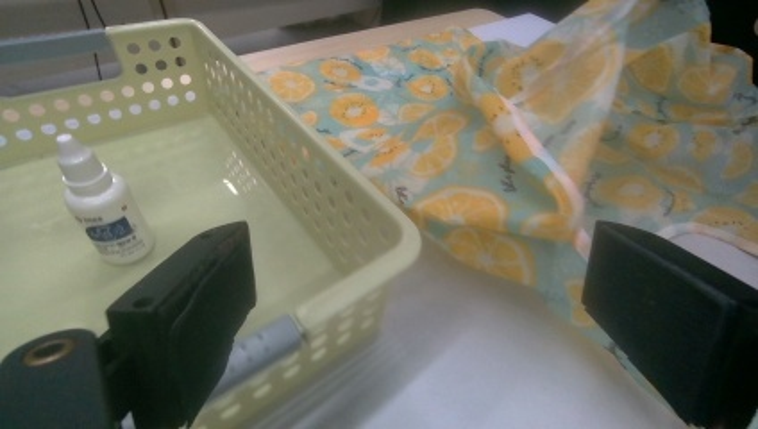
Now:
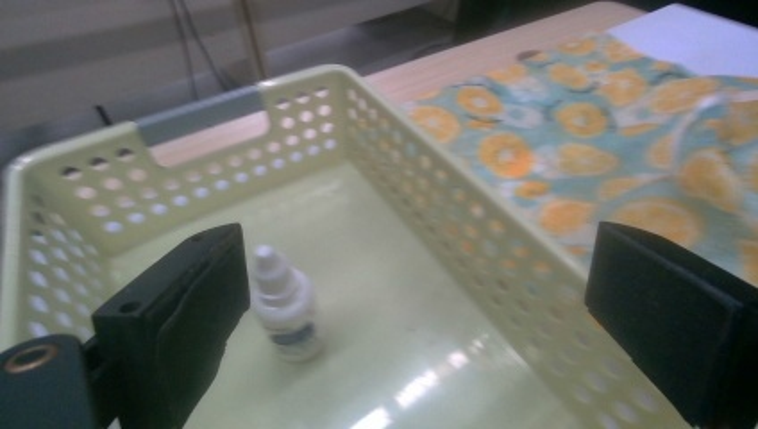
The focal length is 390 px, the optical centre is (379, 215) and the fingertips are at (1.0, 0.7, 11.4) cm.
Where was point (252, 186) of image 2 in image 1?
[109, 129]
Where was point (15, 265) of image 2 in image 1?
out of view
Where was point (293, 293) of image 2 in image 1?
[104, 185]
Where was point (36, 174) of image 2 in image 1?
out of view
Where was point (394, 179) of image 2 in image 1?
[246, 130]
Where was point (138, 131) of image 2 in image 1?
out of view
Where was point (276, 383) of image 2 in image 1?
[97, 281]
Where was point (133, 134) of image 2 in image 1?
out of view
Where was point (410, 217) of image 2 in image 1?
[259, 162]
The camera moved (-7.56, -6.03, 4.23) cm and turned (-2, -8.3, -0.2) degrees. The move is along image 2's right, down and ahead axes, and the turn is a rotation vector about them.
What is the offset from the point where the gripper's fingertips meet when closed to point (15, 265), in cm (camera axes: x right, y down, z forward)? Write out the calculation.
Match in image 1: out of view, so can't triangulate
Depth: about 16.5 cm
Right of the camera: about -15.6 cm
Down from the camera: about 2.2 cm
From the fingertips = (right, down, depth) - fingertips = (-15.6, 2.2, 16.5) - (1.0, 0.7, 11.4) = (-16.6, 1.5, 5.1) cm
Between the fingers? no
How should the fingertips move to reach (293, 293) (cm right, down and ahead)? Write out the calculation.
Match in image 1: (104, 185)
Lens distortion: small
Corrected for the turn = (104, 185) rotated by (2, 8.3, 0.2) degrees = (181, 174)
Disparity in y = 174 - 293 = -119 px
Pixels from centre = 174 - 215 = -41 px
Depth = (focal length * move down - pixels from centre * move ahead) / disparity = (390 * (-6.03) - (-41) * 4.23) / (-119) = (-2351.7 - (-173.43)) / (-119) = -2178.27 / (-119) = 18.3 cm
Right of the camera = (x - centre x) * depth / focal length = (293 - 379) * 18.3 / 390 = -4.0 cm
Down from the camera = (y - centre y) * depth / focal length = (293 - 215) * 18.3 / 390 = 3.7 cm
From the fingertips = (right, down, depth) - fingertips = (-4.0, 3.7, 18.3) - (1.0, 0.7, 11.4) = (-5.0, 3.0, 6.9) cm
Between the fingers? no
